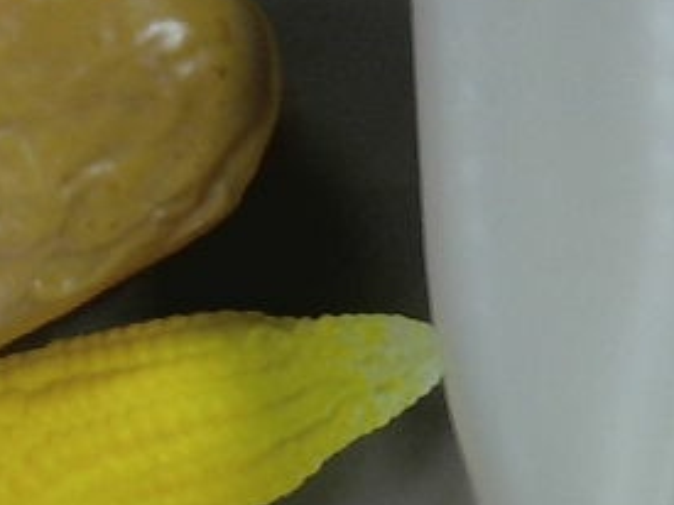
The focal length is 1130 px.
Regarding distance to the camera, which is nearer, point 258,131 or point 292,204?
point 258,131

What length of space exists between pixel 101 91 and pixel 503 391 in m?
0.086

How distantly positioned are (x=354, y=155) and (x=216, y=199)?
45 millimetres

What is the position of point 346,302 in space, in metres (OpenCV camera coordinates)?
(0.002, 0.010, 0.232)

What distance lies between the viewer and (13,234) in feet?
0.599

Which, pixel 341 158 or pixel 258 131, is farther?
pixel 341 158

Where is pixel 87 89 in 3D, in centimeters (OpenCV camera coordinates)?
(-3.7, -2.4, 18.1)

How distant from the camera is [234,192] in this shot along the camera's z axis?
7.70 inches

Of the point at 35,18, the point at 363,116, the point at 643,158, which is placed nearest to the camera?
the point at 643,158

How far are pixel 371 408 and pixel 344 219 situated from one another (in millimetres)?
44

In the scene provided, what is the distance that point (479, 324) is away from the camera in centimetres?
13.0

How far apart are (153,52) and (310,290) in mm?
67

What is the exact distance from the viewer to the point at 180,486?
7.67 inches

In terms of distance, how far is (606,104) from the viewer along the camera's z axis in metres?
0.123

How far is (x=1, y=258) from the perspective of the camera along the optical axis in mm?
183

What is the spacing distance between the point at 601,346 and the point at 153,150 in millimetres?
87

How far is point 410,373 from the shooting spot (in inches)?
8.14

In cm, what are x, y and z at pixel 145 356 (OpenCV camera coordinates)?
(-3.2, 1.8, 19.9)

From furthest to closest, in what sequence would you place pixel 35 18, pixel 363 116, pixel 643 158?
pixel 363 116 > pixel 35 18 > pixel 643 158

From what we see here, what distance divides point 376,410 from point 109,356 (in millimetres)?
47

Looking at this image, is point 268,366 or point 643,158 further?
point 268,366

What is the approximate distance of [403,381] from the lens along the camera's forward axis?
0.677 feet

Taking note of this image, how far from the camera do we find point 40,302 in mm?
187
